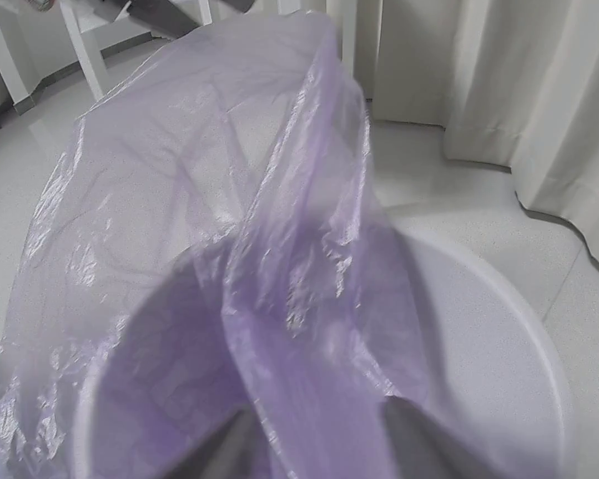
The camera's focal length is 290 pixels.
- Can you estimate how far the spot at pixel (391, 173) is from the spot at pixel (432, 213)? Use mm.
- 133 mm
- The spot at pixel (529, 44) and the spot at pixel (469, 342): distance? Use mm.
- 547 mm
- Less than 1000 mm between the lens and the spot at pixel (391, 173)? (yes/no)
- yes
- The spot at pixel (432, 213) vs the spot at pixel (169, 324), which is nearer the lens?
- the spot at pixel (169, 324)
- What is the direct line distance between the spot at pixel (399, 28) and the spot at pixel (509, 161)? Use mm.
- 378 mm
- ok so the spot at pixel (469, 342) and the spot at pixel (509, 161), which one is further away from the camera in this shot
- the spot at pixel (509, 161)
